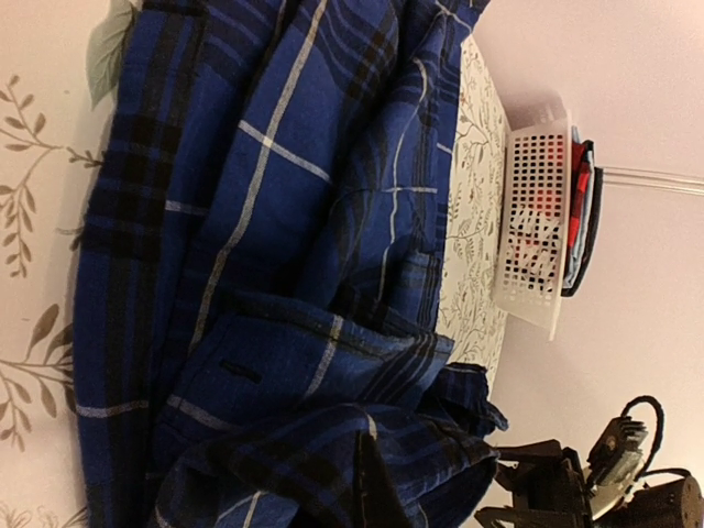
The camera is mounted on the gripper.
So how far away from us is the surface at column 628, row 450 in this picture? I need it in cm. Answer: 18.9 cm
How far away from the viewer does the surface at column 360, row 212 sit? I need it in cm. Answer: 14.2 cm
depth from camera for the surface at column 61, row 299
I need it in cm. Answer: 8.5 cm
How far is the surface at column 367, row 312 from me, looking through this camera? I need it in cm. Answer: 15.2 cm
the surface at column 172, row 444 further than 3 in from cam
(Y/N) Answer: Y
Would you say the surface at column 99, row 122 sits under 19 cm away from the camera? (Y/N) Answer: Y
